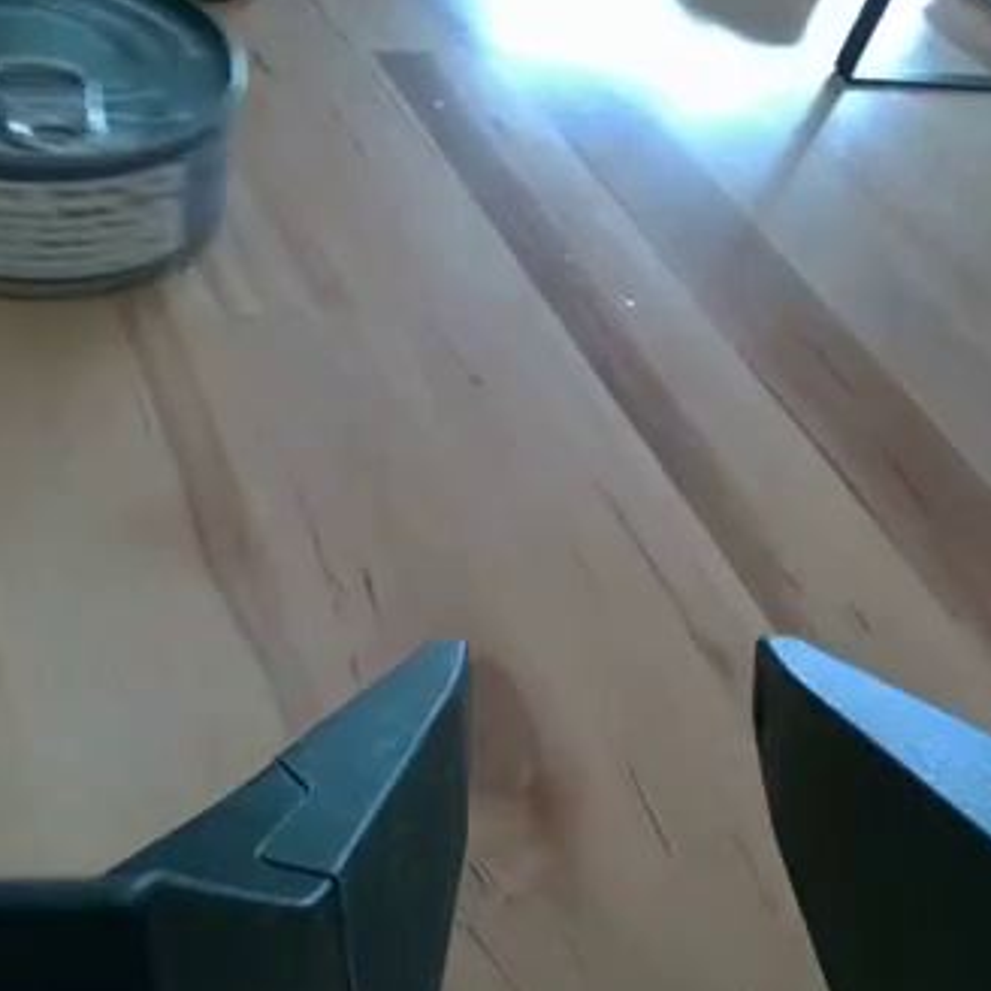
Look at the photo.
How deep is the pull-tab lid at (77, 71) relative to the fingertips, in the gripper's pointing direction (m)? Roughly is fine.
Still 0.12 meters.
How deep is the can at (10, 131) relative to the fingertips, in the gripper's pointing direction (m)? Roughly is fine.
Still 0.10 meters.
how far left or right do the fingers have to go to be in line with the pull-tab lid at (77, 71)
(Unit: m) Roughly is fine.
It comes to 0.10 meters to the left.
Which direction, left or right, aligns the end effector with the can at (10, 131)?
I'd say left.
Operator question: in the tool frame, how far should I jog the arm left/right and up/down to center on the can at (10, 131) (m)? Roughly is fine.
Go 0.11 meters to the left and 0.06 meters up.
